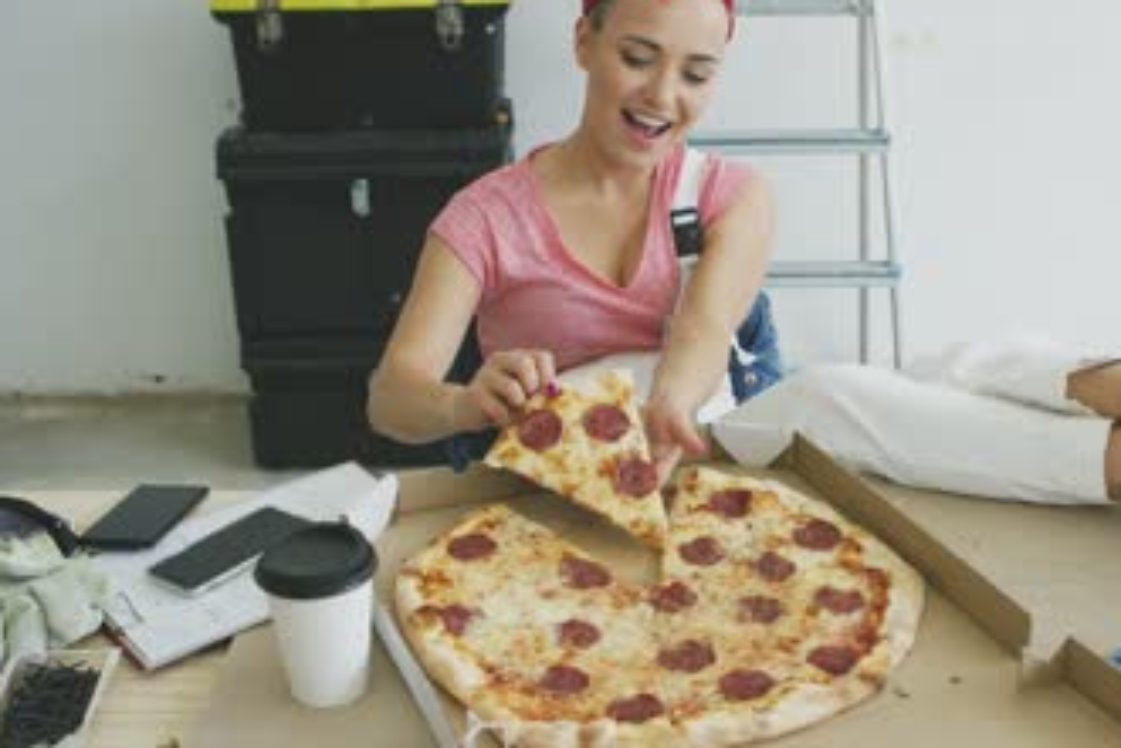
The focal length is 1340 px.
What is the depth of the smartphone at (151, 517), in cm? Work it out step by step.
Opposite edges: (79, 543), (208, 488)
Physical span across the view ≈ 14.2 cm
Span in pixels = √((208 - 79)² + (543 - 488)²) = 140 px
Distance from the camera = focal length · physical span / span in pixels = 1340 · 14.2 / 140 = 135.9 cm
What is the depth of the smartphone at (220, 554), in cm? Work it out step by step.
Opposite edges: (165, 583), (292, 514)
Physical span across the view ≈ 13.8 cm
Span in pixels = √((292 - 165)² + (583 - 514)²) = 145 px
Distance from the camera = focal length · physical span / span in pixels = 1340 · 13.8 / 145 = 127.5 cm
